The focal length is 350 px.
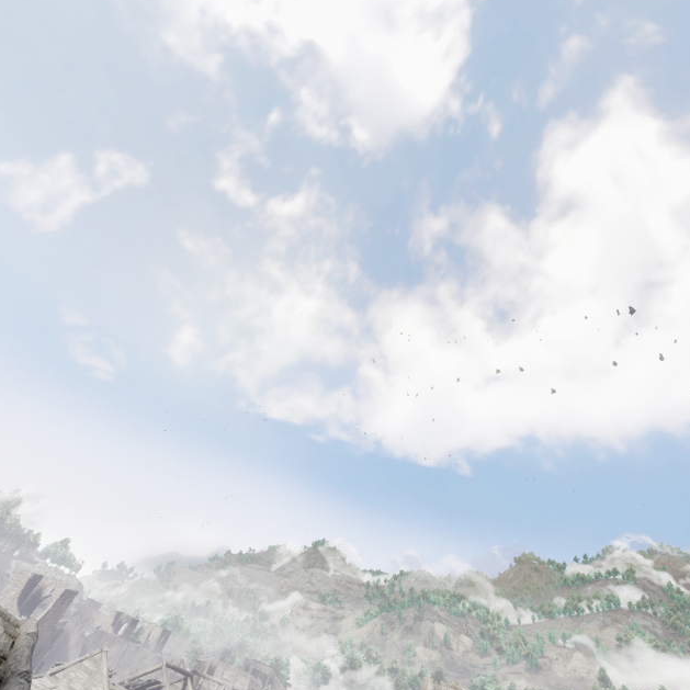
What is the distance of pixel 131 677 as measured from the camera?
37.8 m

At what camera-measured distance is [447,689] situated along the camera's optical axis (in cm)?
2780

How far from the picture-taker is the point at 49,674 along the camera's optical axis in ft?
104

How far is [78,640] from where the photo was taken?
6445cm

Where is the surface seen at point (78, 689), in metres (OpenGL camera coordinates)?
(-22.69, -29.14, -30.36)

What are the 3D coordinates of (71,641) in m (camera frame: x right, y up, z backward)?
(-49.25, -53.02, -64.21)

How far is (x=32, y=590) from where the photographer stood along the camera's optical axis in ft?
162

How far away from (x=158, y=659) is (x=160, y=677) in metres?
2.87

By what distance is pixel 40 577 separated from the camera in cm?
4994

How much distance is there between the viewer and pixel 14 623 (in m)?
12.6

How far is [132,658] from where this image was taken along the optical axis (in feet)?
233

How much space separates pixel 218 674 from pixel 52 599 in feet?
92.1

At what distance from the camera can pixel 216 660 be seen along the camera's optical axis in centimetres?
6240

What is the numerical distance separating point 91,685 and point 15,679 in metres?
34.7

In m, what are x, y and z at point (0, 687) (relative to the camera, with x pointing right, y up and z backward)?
(-7.37, -7.27, -7.63)

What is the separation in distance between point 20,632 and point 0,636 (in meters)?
1.18
